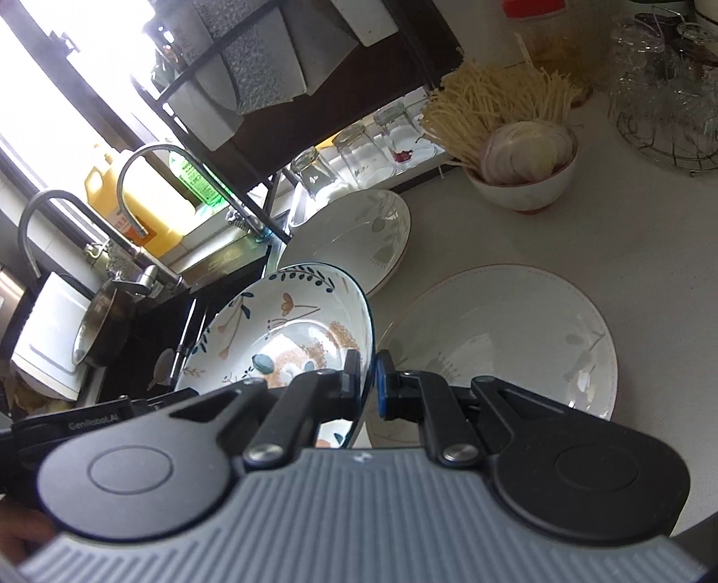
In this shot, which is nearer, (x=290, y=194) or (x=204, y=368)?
(x=204, y=368)

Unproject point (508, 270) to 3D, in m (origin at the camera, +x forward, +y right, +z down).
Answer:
(0.237, 0.111, -0.005)

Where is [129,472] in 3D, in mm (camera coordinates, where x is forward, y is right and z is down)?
(40, -42, 35)

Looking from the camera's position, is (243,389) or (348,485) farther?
(243,389)

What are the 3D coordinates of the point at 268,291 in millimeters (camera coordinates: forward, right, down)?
(231, -68, 11)

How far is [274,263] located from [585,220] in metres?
0.42

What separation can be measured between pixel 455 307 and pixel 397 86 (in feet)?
0.99

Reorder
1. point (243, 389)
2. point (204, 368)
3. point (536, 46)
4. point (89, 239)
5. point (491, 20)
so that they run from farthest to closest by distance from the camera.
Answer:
point (89, 239)
point (491, 20)
point (536, 46)
point (204, 368)
point (243, 389)

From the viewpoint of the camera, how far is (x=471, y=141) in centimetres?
28.0

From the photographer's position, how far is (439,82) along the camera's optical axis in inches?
12.39

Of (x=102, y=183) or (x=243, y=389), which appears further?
(x=102, y=183)

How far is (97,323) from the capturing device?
732 mm

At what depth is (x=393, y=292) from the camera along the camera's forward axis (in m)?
0.34

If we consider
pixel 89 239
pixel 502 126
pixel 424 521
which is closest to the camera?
pixel 424 521

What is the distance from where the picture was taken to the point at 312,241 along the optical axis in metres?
0.44

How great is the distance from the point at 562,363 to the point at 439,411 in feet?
0.59

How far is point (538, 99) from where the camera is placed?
0.25 meters

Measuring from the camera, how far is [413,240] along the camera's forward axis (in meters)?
0.37

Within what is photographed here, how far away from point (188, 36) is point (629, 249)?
0.49 metres

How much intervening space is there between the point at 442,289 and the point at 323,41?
0.953 feet

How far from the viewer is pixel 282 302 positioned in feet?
0.74

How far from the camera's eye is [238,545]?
0.03 m

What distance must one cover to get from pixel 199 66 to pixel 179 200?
20.71 inches
